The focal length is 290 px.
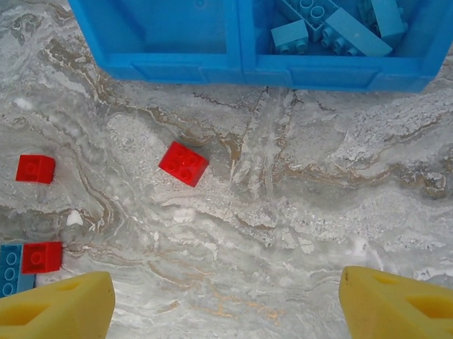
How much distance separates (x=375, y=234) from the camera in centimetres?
25.9

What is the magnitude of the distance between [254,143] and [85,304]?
0.242m

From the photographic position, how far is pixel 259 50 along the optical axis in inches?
10.10

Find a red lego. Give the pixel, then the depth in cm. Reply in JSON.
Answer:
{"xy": [183, 163], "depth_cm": 29.1}

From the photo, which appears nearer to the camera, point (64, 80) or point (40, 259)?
point (40, 259)

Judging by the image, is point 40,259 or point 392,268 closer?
point 392,268

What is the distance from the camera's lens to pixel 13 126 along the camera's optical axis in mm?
376

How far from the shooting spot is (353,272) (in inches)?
3.34

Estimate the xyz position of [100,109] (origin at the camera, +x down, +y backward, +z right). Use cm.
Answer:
(-7.2, -35.0, -15.3)

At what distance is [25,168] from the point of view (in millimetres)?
329

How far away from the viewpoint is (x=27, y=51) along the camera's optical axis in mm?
396

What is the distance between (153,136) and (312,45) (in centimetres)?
19.5

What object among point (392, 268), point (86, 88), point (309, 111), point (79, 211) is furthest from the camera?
point (86, 88)

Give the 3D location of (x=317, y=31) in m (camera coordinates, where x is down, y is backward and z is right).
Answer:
(-0.134, -0.282, 0.089)

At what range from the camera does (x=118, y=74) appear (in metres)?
0.304

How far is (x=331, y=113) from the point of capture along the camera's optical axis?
0.947ft

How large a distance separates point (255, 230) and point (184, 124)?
0.138m

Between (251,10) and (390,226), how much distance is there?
0.711 feet
